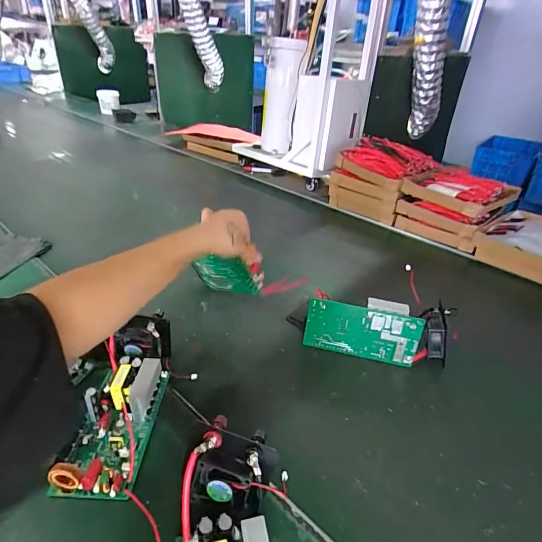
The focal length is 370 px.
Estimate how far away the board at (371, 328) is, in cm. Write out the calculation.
Edge pixels: (286, 318), (447, 334)
Actual size ≈ 28.4 cm
Apparent size = √((447 − 286)² + (334 − 318)²) = 162 px
Depth = focal length × actual size ÷ apparent size = 370 × 28.4 ÷ 162 = 64.9 cm
